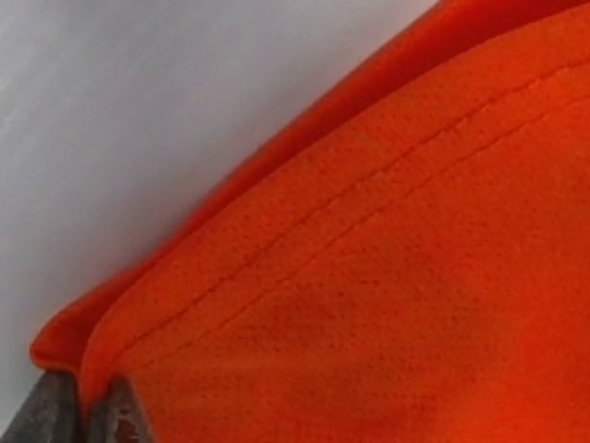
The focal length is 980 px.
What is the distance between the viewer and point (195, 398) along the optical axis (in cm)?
14.0

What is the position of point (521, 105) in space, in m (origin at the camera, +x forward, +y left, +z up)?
(0.133, -0.028, 0.015)

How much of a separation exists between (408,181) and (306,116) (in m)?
0.02

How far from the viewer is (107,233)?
0.435 feet

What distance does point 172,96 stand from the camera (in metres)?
0.12

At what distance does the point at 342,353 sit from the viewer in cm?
14.1

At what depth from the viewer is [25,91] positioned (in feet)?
0.39

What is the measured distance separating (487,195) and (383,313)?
0.069 ft

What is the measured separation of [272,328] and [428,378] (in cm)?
2.5

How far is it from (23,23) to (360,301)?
0.06 m

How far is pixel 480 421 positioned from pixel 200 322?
4.7 centimetres

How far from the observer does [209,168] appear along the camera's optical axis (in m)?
0.13

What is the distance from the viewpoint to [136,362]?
0.14 meters

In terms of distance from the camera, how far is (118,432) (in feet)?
0.37

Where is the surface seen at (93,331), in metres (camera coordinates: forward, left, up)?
(0.139, 0.029, -0.016)

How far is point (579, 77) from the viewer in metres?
0.13

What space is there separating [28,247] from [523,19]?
7.0cm

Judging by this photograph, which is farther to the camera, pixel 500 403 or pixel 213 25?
pixel 500 403

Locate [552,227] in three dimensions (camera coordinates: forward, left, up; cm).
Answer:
(14.0, -3.4, -0.1)
